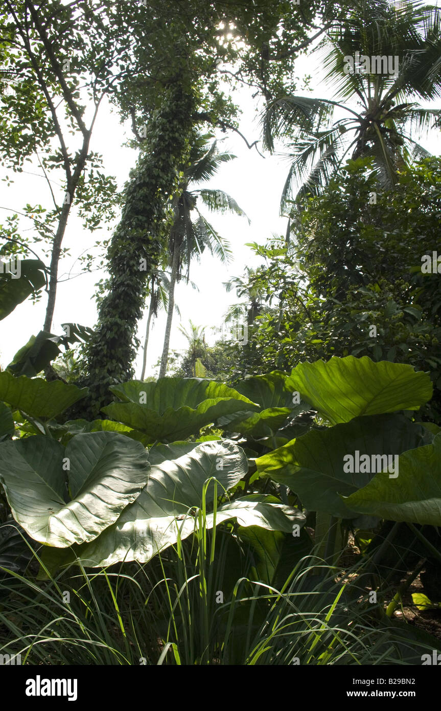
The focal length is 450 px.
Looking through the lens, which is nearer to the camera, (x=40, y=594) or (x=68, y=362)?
(x=40, y=594)

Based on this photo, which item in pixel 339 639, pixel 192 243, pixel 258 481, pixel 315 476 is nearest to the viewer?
pixel 339 639

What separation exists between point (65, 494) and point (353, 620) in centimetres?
104

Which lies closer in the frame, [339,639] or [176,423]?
[339,639]

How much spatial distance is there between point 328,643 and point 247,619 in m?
0.24

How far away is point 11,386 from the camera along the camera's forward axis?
76.9 inches

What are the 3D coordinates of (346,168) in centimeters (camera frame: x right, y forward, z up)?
(100, 354, 149)

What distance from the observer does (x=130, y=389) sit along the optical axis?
2.24 m

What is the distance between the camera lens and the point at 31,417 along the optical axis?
224 centimetres

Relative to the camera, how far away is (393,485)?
1.27 m

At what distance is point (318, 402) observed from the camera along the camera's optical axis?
5.97ft

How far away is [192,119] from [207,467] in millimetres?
7353

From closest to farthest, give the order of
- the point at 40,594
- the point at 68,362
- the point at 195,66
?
the point at 40,594 → the point at 195,66 → the point at 68,362

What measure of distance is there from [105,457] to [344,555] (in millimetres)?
1408

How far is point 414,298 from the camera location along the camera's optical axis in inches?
110

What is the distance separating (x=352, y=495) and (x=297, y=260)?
3.19 m

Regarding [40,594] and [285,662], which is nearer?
[285,662]

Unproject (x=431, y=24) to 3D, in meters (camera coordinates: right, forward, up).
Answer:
(4.27, 9.00, 6.69)

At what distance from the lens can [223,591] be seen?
1.53 meters

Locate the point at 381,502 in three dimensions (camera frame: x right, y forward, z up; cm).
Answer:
(46, 128, -42)

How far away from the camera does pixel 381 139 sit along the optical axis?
874 cm

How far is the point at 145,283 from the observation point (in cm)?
702

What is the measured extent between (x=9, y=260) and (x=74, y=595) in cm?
316
